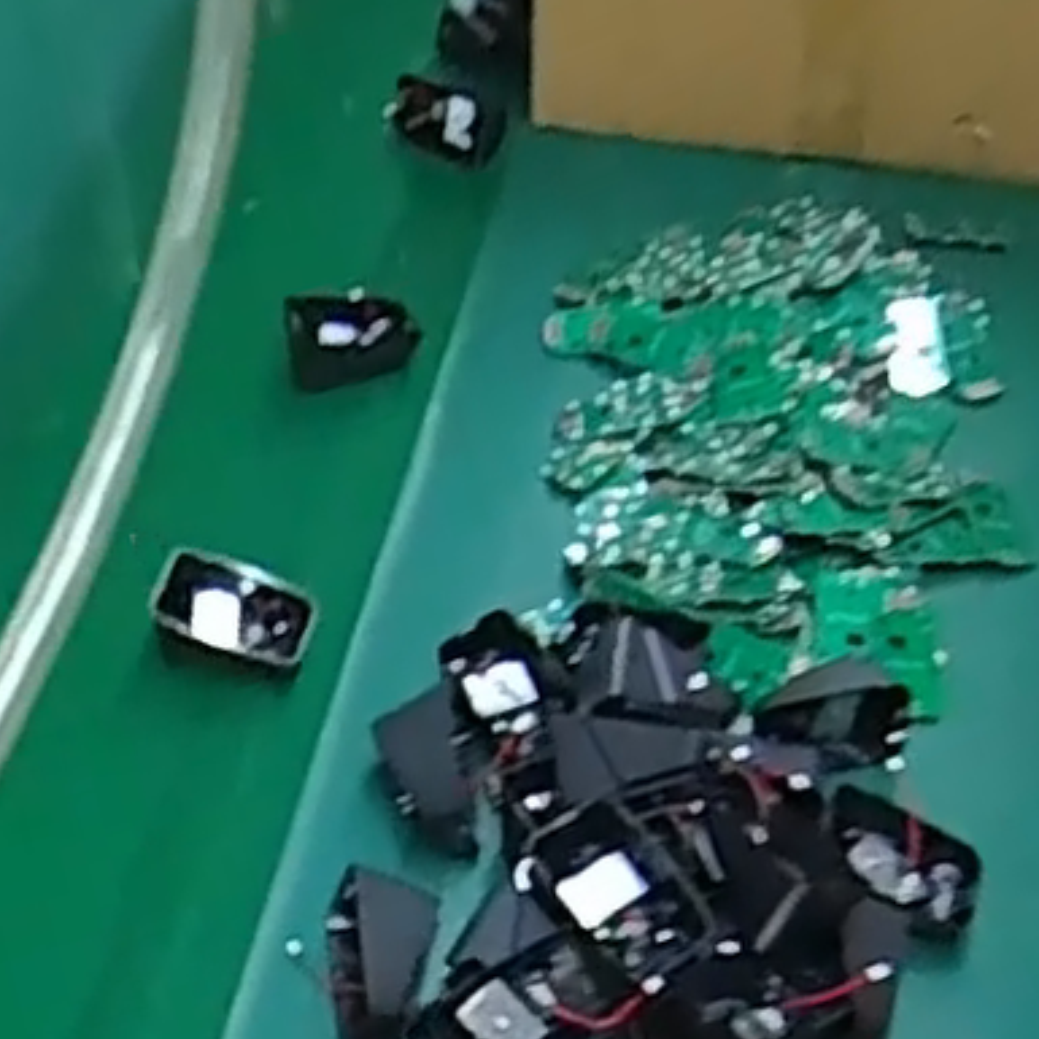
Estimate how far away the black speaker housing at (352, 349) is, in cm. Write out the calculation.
Edges: (285, 340), (420, 340)
True span ~ 7.2 cm
Span in pixels = 420 - 285 = 135 px
Focal length ~ 1740 px
Depth = focal length * true span / span in pixels = 1740 * 7.2 / 135 = 92.8 cm
